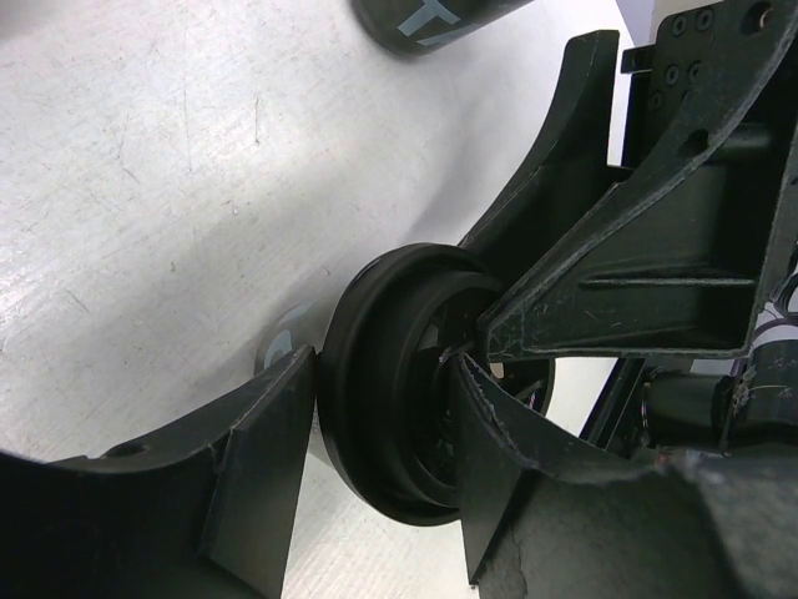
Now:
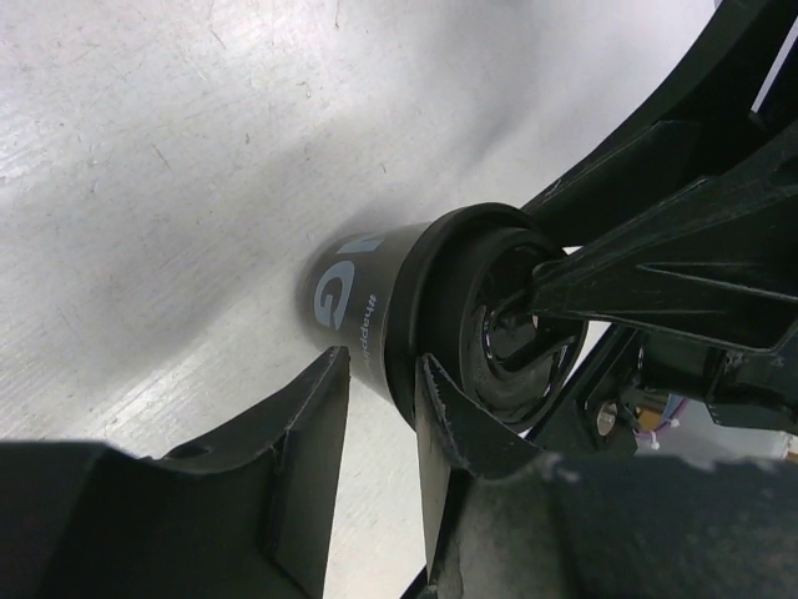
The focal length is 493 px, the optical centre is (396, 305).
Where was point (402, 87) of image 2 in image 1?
[335, 188]
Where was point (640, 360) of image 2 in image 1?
[643, 417]
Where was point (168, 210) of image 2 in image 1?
[91, 355]
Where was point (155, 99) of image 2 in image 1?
[66, 244]
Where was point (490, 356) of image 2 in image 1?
moved
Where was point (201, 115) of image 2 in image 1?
[119, 252]
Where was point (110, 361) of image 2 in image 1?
hidden
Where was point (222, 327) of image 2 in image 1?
hidden
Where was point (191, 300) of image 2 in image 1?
hidden
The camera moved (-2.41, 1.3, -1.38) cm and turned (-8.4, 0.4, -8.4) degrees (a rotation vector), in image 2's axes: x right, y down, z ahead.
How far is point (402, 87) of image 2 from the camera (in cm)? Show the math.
In image 1: (335, 188)
Lens distortion: small
With the camera's turn undone = (335, 188) rotated by (8.4, -0.4, 8.4) degrees = (353, 100)
Shift in x = 353 - 402 = -49 px
Pixels from centre = 353 - 396 = -43 px
Depth = (focal length * move right - pixels from centre * move ahead) / shift = (493 * (-2.41) - (-43) * (-1.38)) / (-49) = (-1188.13 - 59.34) / (-49) = -1247.47 / (-49) = 25.5 cm
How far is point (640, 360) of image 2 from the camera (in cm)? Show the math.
In image 1: (643, 417)
Lens distortion: small
With the camera's turn undone = (643, 417) rotated by (8.4, -0.4, 8.4) degrees = (619, 376)
Shift in x = 619 - 640 = -21 px
Pixels from centre = 619 - 396 = 223 px
Depth = (focal length * move right - pixels from centre * move ahead) / shift = (493 * (-2.41) - 223 * (-1.38)) / (-21) = (-1188.13 - (-307.74)) / (-21) = -880.39 / (-21) = 41.9 cm
